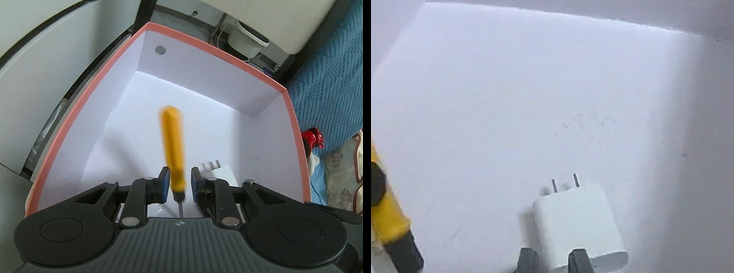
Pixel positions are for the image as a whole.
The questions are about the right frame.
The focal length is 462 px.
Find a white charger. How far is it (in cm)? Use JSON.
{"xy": [582, 229], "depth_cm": 24.2}
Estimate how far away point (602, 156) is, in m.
0.300
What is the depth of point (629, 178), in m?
0.288
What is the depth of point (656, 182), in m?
0.284
